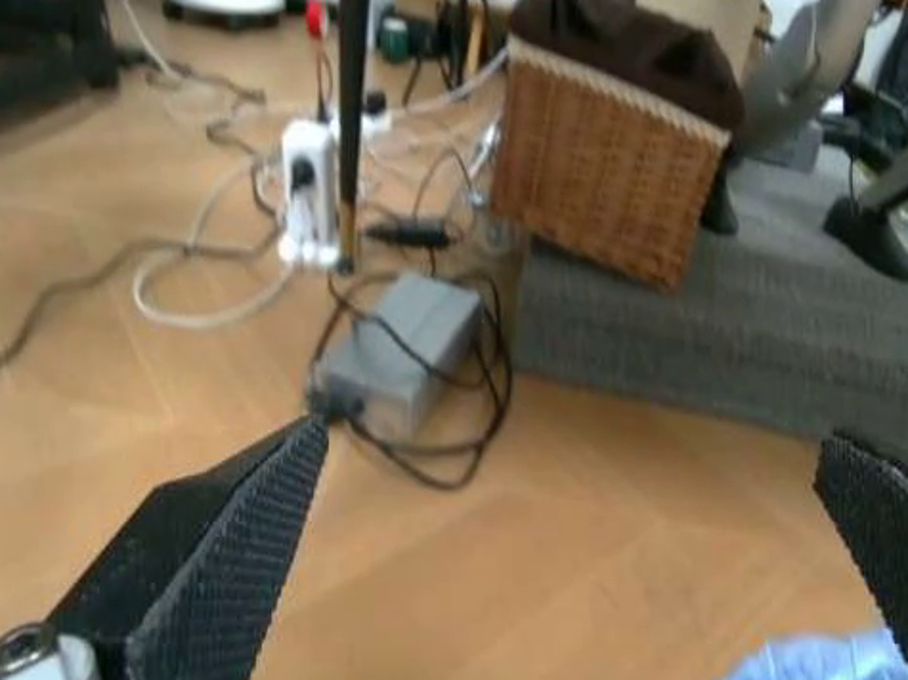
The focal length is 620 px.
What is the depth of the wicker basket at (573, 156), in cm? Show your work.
Physical span ≈ 27.8 cm
Opposite edges: (503, 128), (703, 209)
Apparent span = √((703 − 503)² + (209 − 128)²) = 216 px
Distance = focal length × physical span / apparent span = 620 × 27.8 / 216 = 79.8 cm
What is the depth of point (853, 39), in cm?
81.7
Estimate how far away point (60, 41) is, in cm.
144.4
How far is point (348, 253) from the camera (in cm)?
100.4
